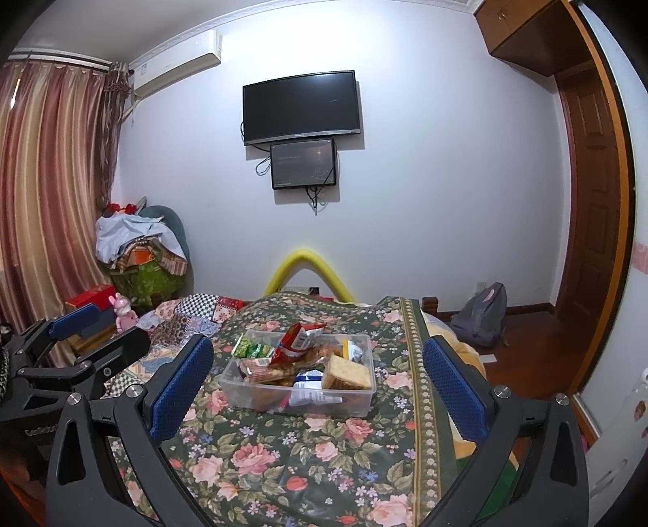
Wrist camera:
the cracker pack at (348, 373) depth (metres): 0.37
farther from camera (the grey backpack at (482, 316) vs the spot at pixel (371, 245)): spot at pixel (371, 245)
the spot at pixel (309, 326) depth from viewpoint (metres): 0.43
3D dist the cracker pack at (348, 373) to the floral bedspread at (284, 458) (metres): 0.17
